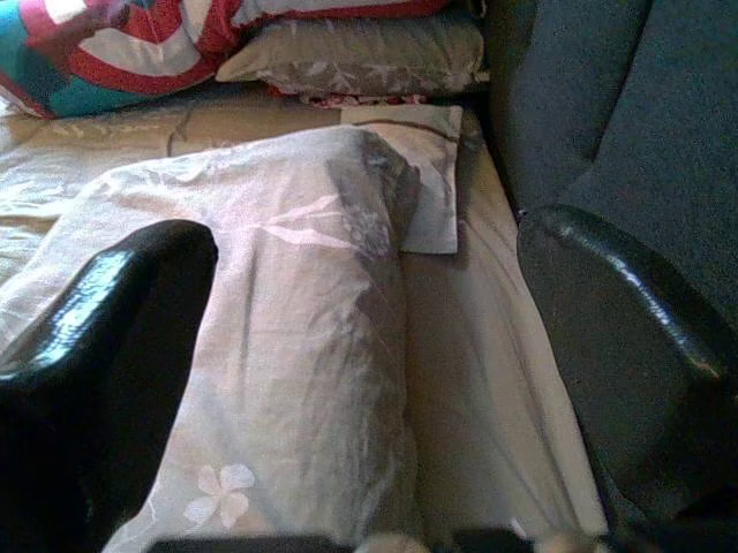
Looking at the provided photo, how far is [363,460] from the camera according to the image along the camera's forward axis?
0.914 feet

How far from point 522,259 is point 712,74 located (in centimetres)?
20.9

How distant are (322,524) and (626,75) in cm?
34.6

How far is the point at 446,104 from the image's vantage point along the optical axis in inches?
29.83

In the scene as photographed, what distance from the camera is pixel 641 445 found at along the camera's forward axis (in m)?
0.068

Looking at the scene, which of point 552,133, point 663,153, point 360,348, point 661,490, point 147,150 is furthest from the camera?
point 147,150

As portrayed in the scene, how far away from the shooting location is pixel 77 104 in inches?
31.37

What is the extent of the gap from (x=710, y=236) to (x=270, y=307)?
0.909 ft

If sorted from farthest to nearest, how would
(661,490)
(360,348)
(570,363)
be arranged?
(360,348) → (570,363) → (661,490)

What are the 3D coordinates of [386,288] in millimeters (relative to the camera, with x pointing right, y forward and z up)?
(16, 398, -14)

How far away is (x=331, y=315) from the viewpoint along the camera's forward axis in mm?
341

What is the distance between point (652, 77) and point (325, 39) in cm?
53.6

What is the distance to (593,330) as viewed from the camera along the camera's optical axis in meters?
0.077

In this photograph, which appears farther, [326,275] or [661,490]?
[326,275]

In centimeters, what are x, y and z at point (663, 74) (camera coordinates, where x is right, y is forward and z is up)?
(17.3, 26.8, 11.6)

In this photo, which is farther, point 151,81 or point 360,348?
point 151,81

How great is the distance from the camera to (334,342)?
0.325 meters

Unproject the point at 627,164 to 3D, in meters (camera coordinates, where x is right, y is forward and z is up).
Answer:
(0.175, 0.310, 0.073)

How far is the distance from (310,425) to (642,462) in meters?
0.235

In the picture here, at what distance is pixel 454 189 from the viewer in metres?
0.609

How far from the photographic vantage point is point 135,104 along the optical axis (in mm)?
844

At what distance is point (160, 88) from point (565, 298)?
2.860 ft

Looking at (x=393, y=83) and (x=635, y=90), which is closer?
(x=635, y=90)
